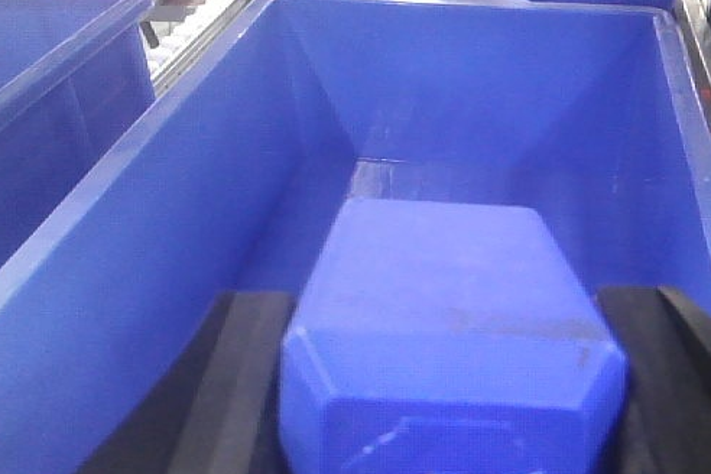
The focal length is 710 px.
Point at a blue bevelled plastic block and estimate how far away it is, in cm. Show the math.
Pixel: (450, 348)
Edges: (282, 356), (622, 356)
Apparent size = 622 - 282 = 340 px
Real size ≈ 3.9 cm
Distance = focal length * real size / apparent size = 710 * 3.9 / 340 = 8.1 cm
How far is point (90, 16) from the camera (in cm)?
67.4
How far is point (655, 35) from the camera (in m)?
0.557
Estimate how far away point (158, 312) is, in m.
0.447
